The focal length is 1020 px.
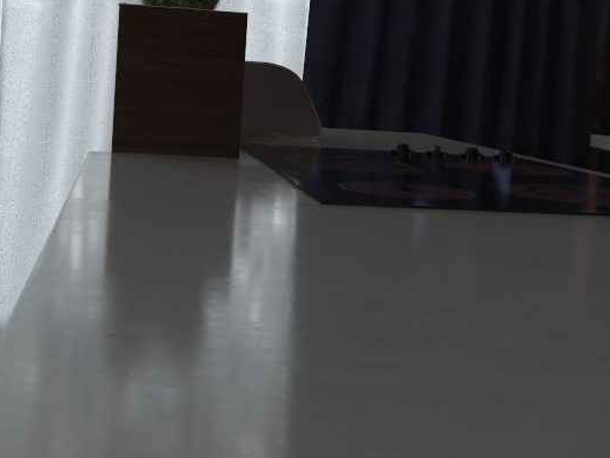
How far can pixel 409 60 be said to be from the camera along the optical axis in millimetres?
3169

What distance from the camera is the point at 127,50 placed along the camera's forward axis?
1384 millimetres

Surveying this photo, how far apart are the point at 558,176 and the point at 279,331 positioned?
103 centimetres

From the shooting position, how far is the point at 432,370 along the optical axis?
43 centimetres

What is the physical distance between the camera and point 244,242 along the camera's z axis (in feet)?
2.36

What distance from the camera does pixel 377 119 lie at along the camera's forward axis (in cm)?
322

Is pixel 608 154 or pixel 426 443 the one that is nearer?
pixel 426 443

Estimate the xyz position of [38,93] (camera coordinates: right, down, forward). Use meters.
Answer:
(-0.80, -0.41, 3.07)

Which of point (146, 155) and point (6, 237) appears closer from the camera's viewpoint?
point (146, 155)

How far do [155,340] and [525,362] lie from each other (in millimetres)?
160

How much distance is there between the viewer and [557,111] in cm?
332

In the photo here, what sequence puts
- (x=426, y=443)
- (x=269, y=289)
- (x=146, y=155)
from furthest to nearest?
(x=146, y=155), (x=269, y=289), (x=426, y=443)

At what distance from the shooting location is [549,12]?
3.23 metres

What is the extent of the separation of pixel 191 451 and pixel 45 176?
286 centimetres

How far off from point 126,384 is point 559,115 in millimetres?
3095

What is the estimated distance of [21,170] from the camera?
10.2 ft

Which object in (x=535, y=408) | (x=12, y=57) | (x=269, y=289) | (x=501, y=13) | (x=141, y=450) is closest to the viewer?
(x=141, y=450)

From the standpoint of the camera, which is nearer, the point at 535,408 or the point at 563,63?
the point at 535,408

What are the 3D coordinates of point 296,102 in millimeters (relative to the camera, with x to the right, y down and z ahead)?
(-17, -249, 1996)

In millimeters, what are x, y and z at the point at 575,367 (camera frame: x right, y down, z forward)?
(117, 59, 446)

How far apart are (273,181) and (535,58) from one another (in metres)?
2.31

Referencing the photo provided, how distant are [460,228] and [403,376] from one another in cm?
46

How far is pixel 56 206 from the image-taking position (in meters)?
3.15
